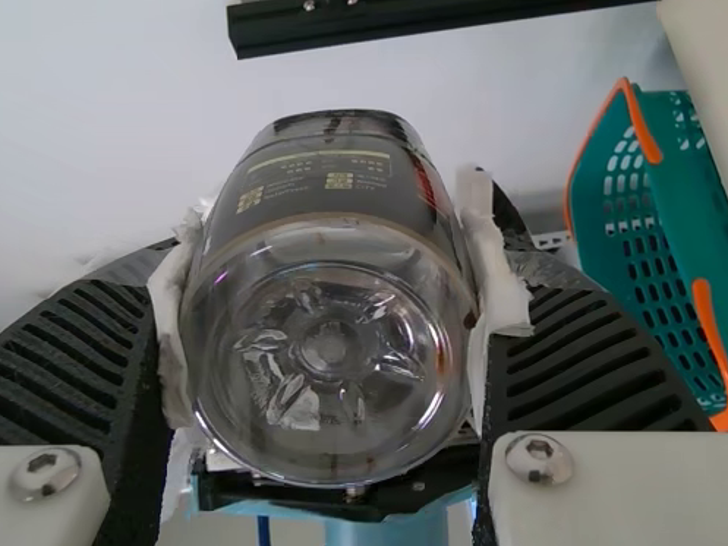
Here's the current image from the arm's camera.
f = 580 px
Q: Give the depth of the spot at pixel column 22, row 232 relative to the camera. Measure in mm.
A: 1034
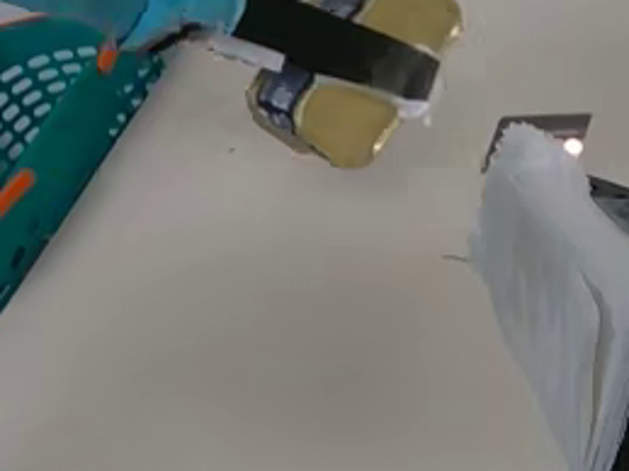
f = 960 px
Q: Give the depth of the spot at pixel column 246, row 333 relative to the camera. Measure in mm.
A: 623
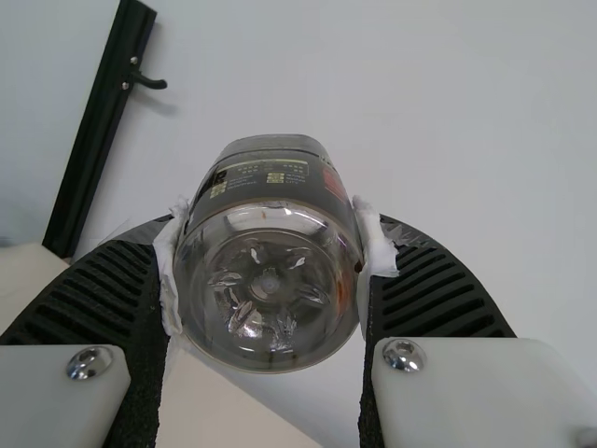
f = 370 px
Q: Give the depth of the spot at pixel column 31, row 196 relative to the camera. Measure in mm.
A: 723
